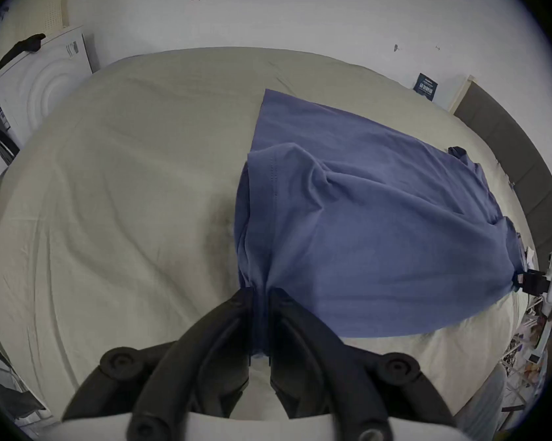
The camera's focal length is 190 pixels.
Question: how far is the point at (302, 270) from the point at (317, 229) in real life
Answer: The distance is about 38 millimetres.

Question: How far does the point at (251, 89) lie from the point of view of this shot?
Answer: Maybe 272 millimetres.

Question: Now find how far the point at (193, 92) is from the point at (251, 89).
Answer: Just about 102 millimetres.

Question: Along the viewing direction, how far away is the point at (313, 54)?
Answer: Approximately 590 millimetres.

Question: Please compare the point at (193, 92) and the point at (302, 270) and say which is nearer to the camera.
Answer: Pretty sure it's the point at (302, 270).

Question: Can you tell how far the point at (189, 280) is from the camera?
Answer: About 123 millimetres.

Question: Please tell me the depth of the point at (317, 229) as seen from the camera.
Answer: The camera is 156 millimetres from the point at (317, 229).

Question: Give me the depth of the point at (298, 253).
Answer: Looks like 139 millimetres.

